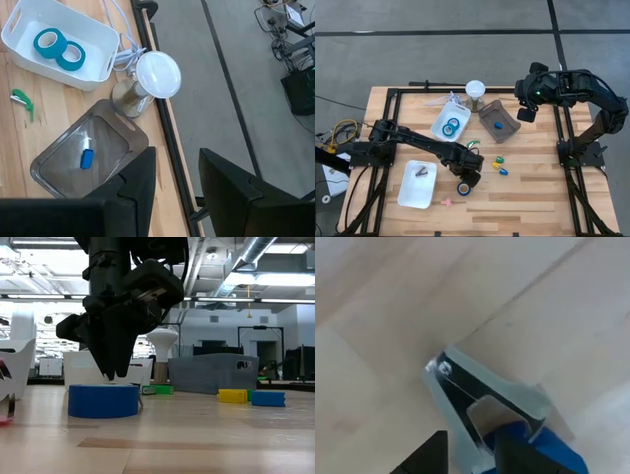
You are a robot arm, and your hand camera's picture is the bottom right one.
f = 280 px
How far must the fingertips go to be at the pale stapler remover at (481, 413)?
That's about 3.1 centimetres.
